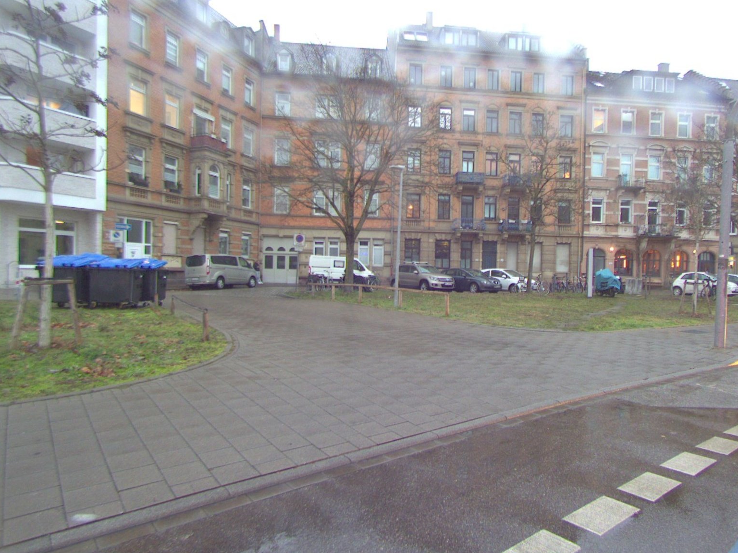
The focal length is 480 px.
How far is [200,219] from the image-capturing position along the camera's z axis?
30.5m

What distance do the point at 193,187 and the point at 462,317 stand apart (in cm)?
2325

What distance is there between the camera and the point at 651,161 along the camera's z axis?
3917cm

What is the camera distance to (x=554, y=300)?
2074cm

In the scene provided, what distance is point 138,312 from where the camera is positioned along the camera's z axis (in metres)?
13.3

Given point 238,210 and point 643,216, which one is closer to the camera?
point 238,210

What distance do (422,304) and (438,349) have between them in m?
9.06

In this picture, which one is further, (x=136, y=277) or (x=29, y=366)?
(x=136, y=277)

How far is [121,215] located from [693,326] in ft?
87.7

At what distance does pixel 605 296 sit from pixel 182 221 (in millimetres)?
24659

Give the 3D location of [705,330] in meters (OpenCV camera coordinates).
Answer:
(8.67, 1.33, 11.85)

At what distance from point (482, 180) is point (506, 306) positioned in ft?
73.0

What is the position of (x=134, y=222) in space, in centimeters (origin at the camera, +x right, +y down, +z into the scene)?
(-1192, -263, 2502)

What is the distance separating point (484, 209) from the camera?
3839 cm

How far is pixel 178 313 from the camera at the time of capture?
13.7 meters

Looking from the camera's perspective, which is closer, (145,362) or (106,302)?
(145,362)

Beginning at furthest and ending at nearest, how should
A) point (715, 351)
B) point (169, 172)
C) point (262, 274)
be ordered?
1. point (262, 274)
2. point (169, 172)
3. point (715, 351)

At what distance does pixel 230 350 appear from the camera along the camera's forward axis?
802 centimetres

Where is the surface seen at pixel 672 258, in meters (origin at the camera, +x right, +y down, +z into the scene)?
(25.88, -1.49, 39.26)

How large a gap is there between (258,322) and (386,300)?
307 inches

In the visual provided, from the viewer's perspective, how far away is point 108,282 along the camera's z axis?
14.2m

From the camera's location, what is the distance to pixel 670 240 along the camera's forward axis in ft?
129

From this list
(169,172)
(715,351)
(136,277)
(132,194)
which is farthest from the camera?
(169,172)
